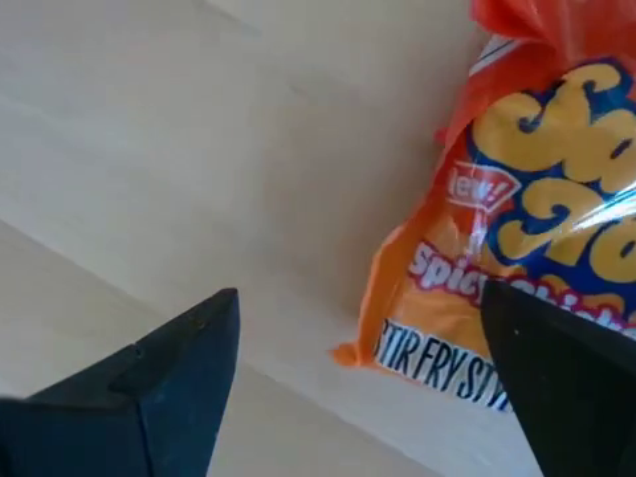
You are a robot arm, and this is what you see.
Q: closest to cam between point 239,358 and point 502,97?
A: Point 502,97
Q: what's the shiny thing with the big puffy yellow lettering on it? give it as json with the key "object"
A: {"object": "food packet"}
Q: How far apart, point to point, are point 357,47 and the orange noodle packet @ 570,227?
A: 7.7 centimetres
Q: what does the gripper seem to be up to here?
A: picking up or placing a packet
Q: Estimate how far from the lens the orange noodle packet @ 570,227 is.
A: 9.7 centimetres
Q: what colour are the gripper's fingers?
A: black
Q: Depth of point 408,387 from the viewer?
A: 13.5 centimetres
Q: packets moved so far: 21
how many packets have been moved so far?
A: 21 packets
